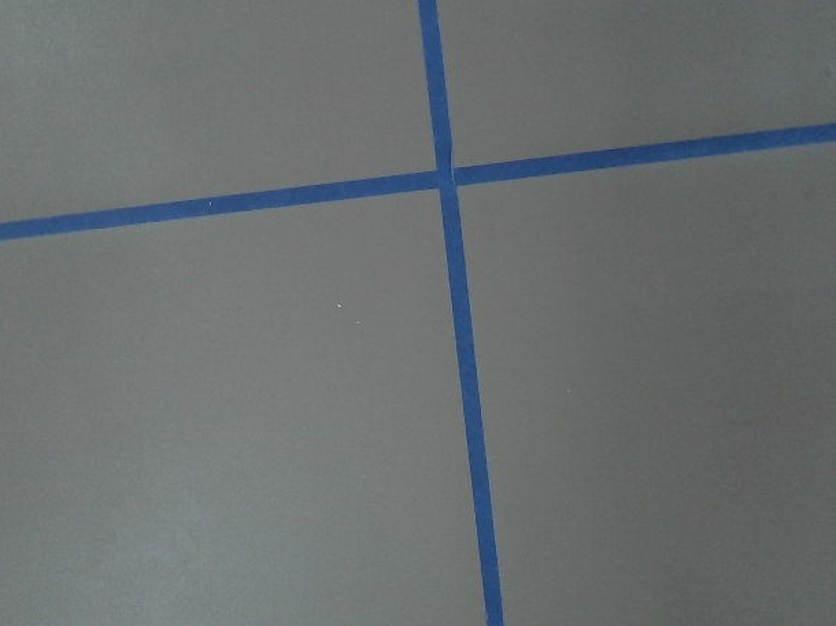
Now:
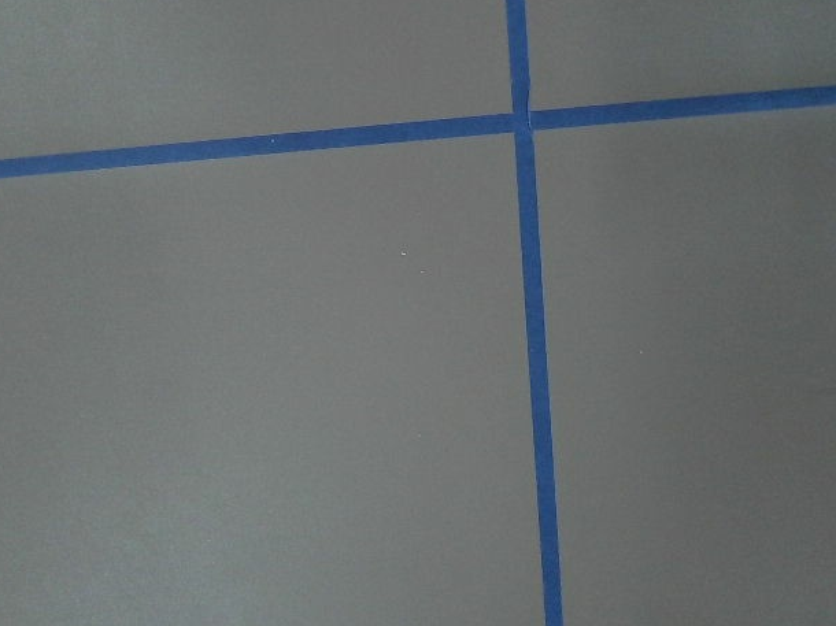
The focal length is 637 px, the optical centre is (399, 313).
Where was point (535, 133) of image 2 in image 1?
[459, 188]
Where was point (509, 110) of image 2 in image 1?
[433, 168]
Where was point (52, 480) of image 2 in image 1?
[17, 529]
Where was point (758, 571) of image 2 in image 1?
[689, 598]
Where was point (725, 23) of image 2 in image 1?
[637, 78]
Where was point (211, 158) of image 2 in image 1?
[153, 221]
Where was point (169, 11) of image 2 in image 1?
[107, 83]
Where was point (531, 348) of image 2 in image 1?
[463, 392]
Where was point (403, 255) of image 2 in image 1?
[339, 308]
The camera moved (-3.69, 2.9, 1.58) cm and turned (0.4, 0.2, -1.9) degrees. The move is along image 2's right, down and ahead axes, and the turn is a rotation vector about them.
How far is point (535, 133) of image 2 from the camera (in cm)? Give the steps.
Same point in image 1: (459, 188)
Lens distortion: small
Without the rotation = (459, 188) rotated by (-0.4, -0.2, 1.9) degrees = (461, 195)
Parallax in x = 461 - 535 = -74 px
Pixels from centre = 461 - 399 = 62 px
Depth = (focal length × move right - pixels from centre × move ahead) / parallax = (637 × (-3.69) - 62 × 1.58) / (-74) = (-2350.53 - 97.96) / (-74) = -2448.49 / (-74) = 33.1 cm
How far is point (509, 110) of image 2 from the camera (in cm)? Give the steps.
Same point in image 1: (433, 168)
Lens distortion: small
Without the rotation = (433, 168) rotated by (-0.4, -0.2, 1.9) degrees = (435, 174)
Parallax in x = 435 - 509 = -74 px
Pixels from centre = 435 - 399 = 36 px
Depth = (focal length × move right - pixels from centre × move ahead) / parallax = (637 × (-3.69) - 36 × 1.58) / (-74) = (-2350.53 - 56.88) / (-74) = -2407.41 / (-74) = 32.5 cm
